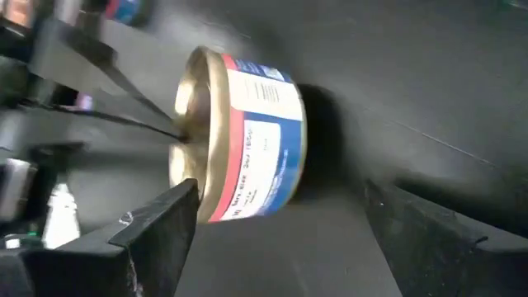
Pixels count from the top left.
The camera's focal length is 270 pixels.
Question: What left/right and up/down correction puts the can at (241, 116) dead ahead of the jaws?
A. left: 2.0cm, up: 2.8cm
B. left: 2.0cm, down: 2.8cm
Answer: A

